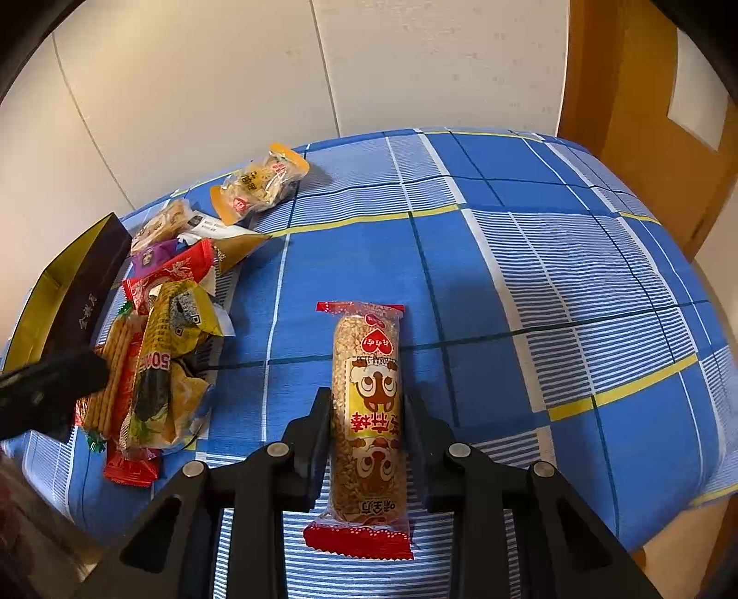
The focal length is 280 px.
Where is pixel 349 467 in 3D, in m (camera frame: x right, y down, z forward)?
(-0.006, 0.051, 0.091)

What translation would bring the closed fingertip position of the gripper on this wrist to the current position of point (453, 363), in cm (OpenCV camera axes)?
(4.1, -1.6, 0.3)

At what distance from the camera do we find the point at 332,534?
73 mm

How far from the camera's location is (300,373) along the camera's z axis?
0.462 ft

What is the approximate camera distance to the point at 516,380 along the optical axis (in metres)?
0.12

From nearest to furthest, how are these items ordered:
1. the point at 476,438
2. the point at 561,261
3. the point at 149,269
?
the point at 476,438 < the point at 561,261 < the point at 149,269

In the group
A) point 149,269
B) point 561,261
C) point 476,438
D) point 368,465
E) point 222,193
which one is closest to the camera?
point 368,465

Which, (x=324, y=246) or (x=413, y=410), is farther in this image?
(x=324, y=246)

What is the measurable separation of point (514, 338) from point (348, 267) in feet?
0.35

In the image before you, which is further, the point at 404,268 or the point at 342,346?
the point at 404,268

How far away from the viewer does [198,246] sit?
0.17m

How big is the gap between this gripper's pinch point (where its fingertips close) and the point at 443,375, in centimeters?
3.8

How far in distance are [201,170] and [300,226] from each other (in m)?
0.29

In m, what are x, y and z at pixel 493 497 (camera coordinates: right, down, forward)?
(0.031, 0.043, 0.054)

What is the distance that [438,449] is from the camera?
0.252 feet

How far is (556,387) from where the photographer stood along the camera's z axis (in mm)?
116

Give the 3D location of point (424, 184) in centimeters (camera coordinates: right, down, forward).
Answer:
(4.9, -11.6, 21.6)

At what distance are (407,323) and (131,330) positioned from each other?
0.19 metres

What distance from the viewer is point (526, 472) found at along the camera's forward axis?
6.4 cm

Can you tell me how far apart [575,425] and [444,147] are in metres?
0.28

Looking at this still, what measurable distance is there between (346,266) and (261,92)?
305 mm

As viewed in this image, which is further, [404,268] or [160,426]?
[404,268]

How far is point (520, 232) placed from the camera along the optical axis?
0.573 ft

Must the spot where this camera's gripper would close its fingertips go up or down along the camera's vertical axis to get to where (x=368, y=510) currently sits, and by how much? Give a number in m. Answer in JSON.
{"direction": "down", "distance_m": 0.028}

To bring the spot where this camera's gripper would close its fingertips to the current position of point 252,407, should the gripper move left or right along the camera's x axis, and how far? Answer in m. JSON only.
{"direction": "left", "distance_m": 0.059}

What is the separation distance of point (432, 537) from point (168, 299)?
0.581 feet

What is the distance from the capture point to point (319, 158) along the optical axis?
0.887ft
